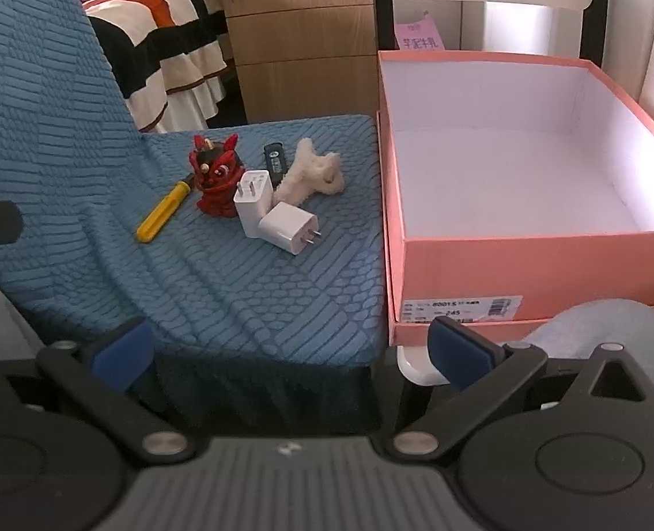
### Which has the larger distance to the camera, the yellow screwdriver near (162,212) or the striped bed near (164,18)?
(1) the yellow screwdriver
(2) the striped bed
2

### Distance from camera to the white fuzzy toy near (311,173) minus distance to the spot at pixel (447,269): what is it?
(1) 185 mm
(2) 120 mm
1

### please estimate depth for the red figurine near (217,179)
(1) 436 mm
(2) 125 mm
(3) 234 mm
1

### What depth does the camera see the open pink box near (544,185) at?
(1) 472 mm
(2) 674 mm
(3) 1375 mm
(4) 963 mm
1

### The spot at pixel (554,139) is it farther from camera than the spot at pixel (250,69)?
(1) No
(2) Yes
1

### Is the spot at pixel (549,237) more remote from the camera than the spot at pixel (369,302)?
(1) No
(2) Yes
1

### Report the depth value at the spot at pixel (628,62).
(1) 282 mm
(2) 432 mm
2

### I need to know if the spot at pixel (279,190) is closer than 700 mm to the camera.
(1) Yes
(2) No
1

